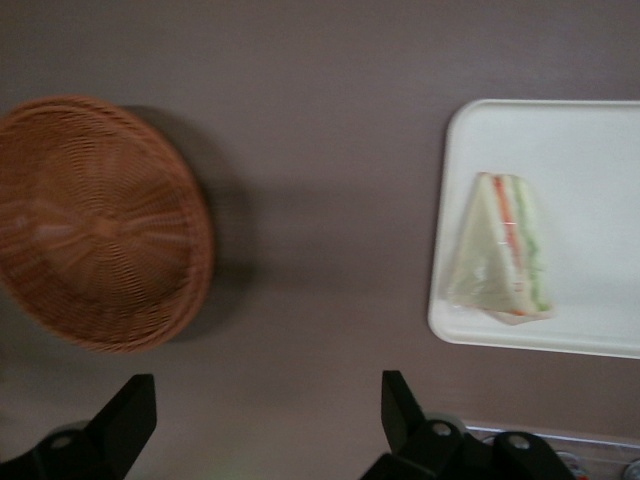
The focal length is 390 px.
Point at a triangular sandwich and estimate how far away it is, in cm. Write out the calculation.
Location: (499, 251)
Opposite edges: (491, 315), (530, 194)
Apparent size = √((530 - 491)² + (315 - 194)²) = 127 px
True size ≈ 14.0 cm
Depth = focal length · true size / apparent size = 390 · 14.0 / 127 = 43.0 cm
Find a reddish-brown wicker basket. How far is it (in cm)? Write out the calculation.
Location: (95, 220)
Opposite edges: (107, 103), (107, 350)
Apparent size = 350 - 103 = 247 px
True size ≈ 28.5 cm
Depth = focal length · true size / apparent size = 390 · 28.5 / 247 = 45.0 cm
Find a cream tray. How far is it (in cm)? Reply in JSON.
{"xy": [600, 161], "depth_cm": 38.4}
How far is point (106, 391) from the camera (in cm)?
56.0
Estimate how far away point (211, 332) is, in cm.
50.5
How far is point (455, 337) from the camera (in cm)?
45.5
